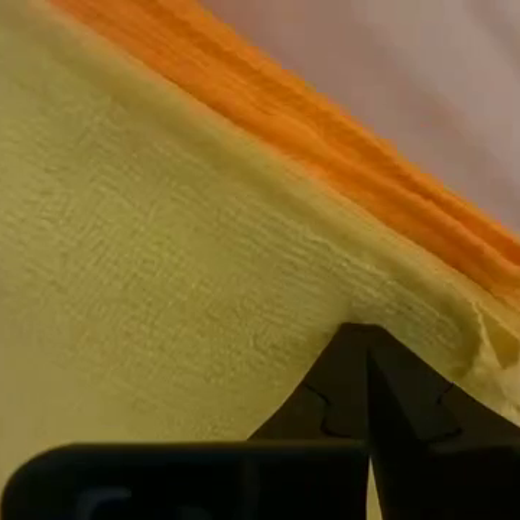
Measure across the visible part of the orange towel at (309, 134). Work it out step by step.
Real size ≈ 1.6 cm
Edge pixels: (294, 158), (330, 104)
Apparent size = √((330 − 294)² + (158 − 104)²) = 65 px
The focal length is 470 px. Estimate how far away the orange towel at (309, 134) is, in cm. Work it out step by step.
Depth = focal length × real size ÷ apparent size = 470 × 1.6 ÷ 65 = 11.6 cm
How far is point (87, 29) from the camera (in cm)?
10.2
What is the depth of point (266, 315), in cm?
11.5
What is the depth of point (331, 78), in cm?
12.4
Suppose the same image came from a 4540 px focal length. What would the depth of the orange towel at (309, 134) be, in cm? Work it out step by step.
Depth = focal length × real size ÷ apparent size = 4540 × 1.6 ÷ 65 = 111.8 cm
